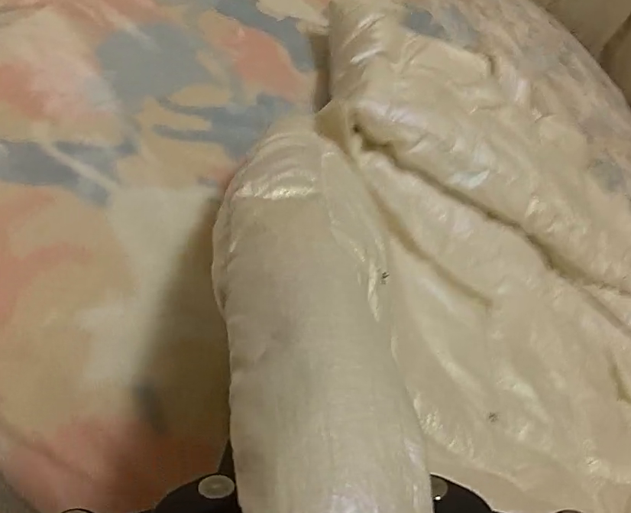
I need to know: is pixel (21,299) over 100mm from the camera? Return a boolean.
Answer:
True
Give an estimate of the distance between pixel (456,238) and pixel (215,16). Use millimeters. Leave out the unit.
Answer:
307
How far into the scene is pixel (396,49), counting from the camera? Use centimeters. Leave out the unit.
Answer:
40.5
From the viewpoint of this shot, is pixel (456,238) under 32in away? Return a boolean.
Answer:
True
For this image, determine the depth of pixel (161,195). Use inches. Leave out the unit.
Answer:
10.8
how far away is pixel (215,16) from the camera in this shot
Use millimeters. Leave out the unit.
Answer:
410
